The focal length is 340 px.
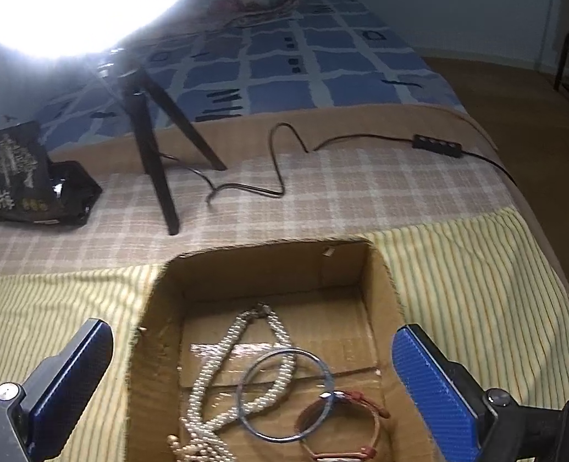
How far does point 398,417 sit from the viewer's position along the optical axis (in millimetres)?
197

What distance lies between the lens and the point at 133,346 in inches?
7.96

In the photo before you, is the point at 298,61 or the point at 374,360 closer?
the point at 374,360

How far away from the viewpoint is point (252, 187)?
390 millimetres

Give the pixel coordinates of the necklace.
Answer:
(209, 418)

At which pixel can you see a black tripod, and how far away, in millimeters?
[159,171], 339 millimeters

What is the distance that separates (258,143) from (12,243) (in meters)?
0.38

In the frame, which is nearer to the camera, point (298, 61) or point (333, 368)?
point (333, 368)

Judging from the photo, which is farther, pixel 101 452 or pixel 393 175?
pixel 393 175

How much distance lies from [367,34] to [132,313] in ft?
2.90

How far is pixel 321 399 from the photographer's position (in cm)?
21.3

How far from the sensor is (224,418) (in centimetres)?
21.7

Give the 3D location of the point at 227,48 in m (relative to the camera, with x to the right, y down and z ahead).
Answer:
(-0.139, -0.478, 0.783)

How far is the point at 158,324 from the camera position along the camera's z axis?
9.27 inches

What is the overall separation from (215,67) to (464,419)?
2.587 ft

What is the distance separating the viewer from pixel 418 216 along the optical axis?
0.34 meters

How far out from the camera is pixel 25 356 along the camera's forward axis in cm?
25.8

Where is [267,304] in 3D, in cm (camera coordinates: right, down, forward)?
(-1.4, 6.2, 28.2)

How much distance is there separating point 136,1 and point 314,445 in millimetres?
378

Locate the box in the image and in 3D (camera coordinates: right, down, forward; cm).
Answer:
(385, 281), at (7.2, 3.6, 23.2)
